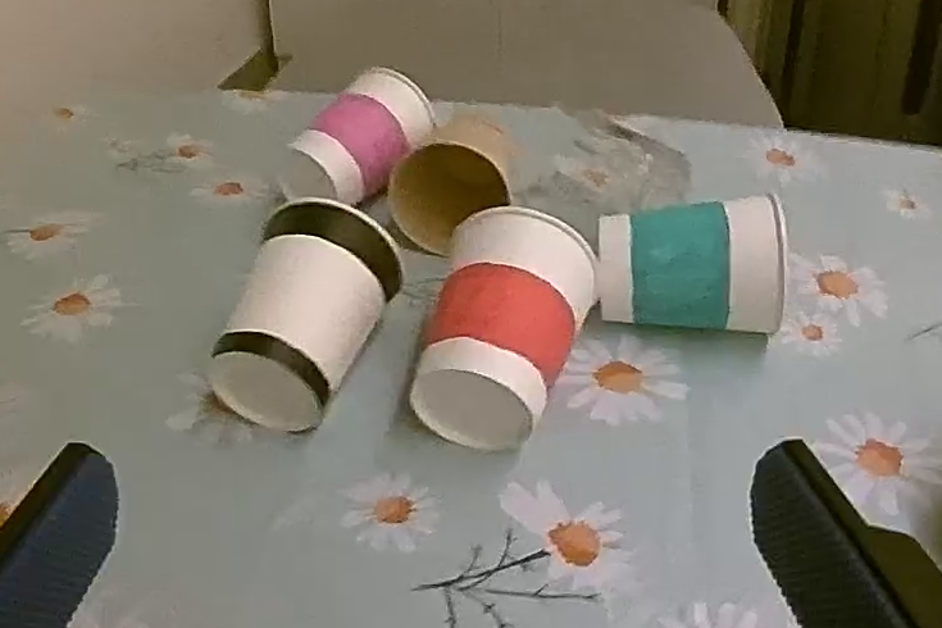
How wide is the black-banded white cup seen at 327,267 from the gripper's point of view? 5.8 centimeters
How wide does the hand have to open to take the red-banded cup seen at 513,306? 6.0 centimeters
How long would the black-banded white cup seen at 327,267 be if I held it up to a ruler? 10.9 centimeters
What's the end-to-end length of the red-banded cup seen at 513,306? 10.9 centimeters
